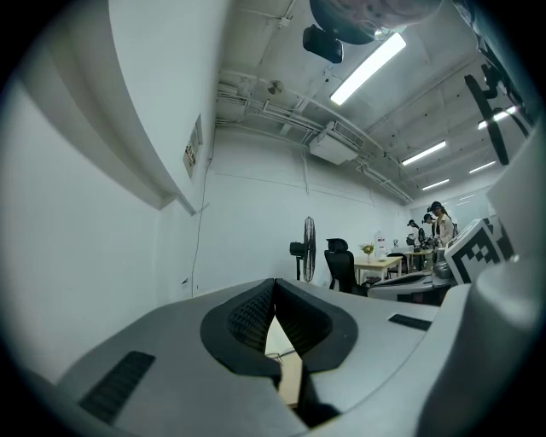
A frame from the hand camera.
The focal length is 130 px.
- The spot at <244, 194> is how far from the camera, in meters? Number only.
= 1.92
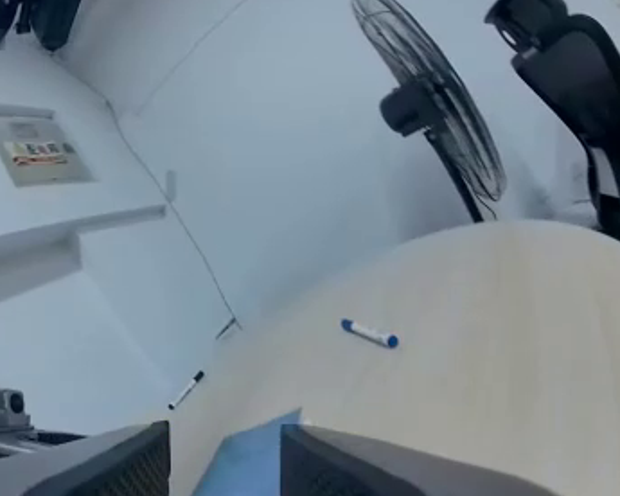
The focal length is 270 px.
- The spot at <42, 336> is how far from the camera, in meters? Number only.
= 0.59
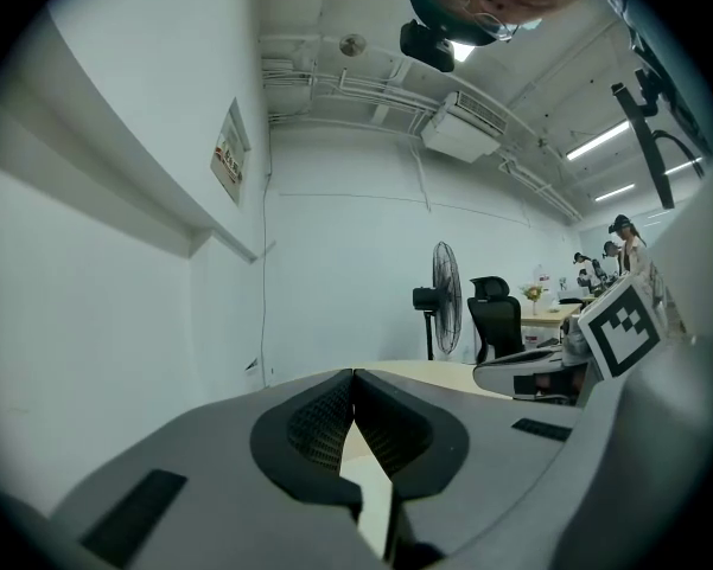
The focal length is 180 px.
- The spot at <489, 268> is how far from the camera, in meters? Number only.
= 2.15
